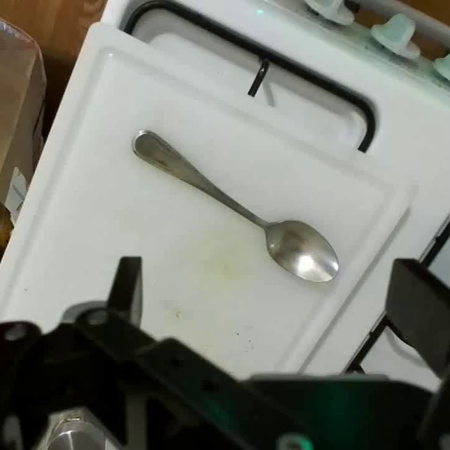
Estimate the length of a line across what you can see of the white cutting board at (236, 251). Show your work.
Actual size ≈ 28.5 cm
Endpoints: (34, 175), (348, 294)
Size in pixels = √((348 − 34)² + (294 − 175)²) = 336 px
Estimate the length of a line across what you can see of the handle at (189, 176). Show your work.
Actual size ≈ 10.5 cm
Endpoints: (136, 136), (240, 215)
Size in pixels = √((240 − 136)² + (215 − 136)²) = 131 px
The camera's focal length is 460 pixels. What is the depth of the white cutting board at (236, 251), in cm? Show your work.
Distance from the camera = focal length × actual size ÷ size in pixels = 460 × 28.5 ÷ 336 = 39.0 cm
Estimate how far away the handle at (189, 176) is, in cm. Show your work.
Distance from the camera = focal length × actual size ÷ size in pixels = 460 × 10.5 ÷ 131 = 36.9 cm
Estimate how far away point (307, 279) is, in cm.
39.2
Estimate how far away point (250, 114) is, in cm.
35.2
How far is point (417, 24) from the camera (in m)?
0.41
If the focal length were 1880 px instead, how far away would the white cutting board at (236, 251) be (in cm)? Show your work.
Distance from the camera = focal length × actual size ÷ size in pixels = 1880 × 28.5 ÷ 336 = 159.5 cm
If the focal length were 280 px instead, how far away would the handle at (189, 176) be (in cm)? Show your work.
Distance from the camera = focal length × actual size ÷ size in pixels = 280 × 10.5 ÷ 131 = 22.4 cm
